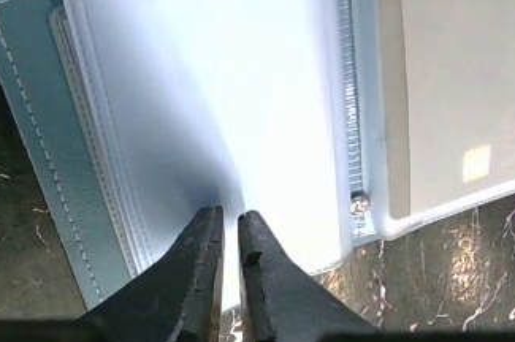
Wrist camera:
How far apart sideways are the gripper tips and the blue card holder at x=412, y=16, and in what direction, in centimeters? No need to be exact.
4 to the right
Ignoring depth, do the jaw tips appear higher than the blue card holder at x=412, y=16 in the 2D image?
no
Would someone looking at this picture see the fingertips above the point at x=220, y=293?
yes
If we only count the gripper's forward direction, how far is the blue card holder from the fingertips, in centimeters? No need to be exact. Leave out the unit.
3
